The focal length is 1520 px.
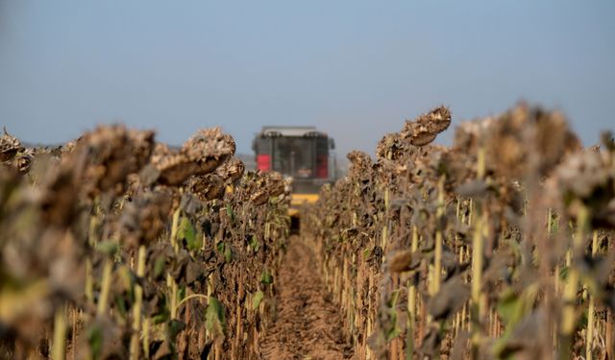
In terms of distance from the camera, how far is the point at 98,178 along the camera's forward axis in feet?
19.4

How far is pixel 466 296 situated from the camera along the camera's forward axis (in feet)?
22.7

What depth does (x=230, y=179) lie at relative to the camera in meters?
14.3

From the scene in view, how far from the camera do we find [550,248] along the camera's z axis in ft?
17.4

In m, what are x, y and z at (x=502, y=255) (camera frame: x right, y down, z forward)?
(0.86, 0.34, 6.75)

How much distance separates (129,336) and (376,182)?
8306 mm

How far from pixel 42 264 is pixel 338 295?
72.5ft

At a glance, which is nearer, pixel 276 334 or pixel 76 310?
pixel 76 310

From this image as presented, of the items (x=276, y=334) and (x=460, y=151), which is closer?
(x=460, y=151)

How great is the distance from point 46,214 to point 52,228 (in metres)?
0.05

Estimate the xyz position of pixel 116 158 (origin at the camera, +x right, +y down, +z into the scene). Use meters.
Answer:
(-0.76, -0.08, 6.03)

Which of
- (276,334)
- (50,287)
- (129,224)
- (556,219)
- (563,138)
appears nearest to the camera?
(50,287)

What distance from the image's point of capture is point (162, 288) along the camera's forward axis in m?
9.61

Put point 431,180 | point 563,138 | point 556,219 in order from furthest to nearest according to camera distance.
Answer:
1. point 556,219
2. point 431,180
3. point 563,138

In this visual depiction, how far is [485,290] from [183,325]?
1.98 metres

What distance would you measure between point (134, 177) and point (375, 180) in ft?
21.2

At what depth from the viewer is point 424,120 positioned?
434 inches

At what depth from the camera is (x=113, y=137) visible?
233 inches

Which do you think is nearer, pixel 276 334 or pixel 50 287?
pixel 50 287

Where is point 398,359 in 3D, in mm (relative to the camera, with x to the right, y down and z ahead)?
(639, 1264, 10711)

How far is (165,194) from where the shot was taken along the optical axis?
302 inches

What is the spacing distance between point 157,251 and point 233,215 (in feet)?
21.5

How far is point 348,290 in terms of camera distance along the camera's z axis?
22344mm
